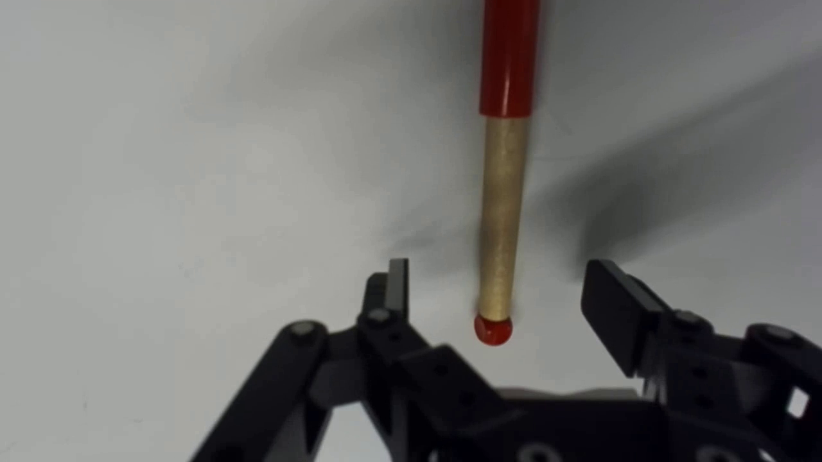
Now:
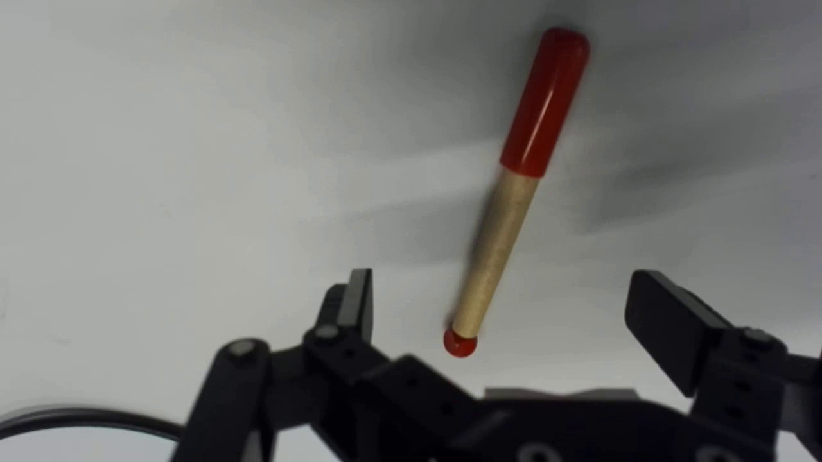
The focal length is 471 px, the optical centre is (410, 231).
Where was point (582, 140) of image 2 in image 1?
[566, 65]
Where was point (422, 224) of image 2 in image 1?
[420, 204]
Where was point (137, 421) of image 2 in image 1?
out of view
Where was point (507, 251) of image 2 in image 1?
[516, 210]
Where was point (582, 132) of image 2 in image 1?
[563, 55]
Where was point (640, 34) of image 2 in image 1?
out of view
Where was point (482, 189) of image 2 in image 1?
[472, 150]
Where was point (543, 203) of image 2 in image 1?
[544, 148]
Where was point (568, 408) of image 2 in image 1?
on the gripper
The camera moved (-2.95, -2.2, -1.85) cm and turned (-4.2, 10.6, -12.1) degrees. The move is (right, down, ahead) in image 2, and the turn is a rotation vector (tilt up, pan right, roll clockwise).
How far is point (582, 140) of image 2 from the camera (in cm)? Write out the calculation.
Same point in image 1: (566, 65)
Lens distortion: small
Without the rotation = (566, 65) rotated by (4.2, -10.6, 12.1) degrees = (511, 62)
Parallax in y = 62 - 140 = -78 px
Pixels from centre = 62 - 231 = -169 px
Depth = (focal length × move down - pixels from centre × move ahead) / parallax = (471 × (-2.2) - (-169) × (-1.85)) / (-78) = (-1036.2 - 312.65) / (-78) = -1348.85 / (-78) = 17.3 cm
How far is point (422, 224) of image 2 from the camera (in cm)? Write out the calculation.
Same point in image 1: (420, 204)
Lens distortion: small
Without the rotation = (420, 204) rotated by (4.2, -10.6, 12.1) degrees = (342, 162)
Parallax in x = 342 - 422 = -80 px
Pixels from centre = 342 - 410 = -68 px
Depth = (focal length × move right - pixels from centre × move ahead) / parallax = (471 × (-2.95) - (-68) × (-1.85)) / (-80) = (-1389.45 - 125.8) / (-80) = -1515.25 / (-80) = 18.9 cm
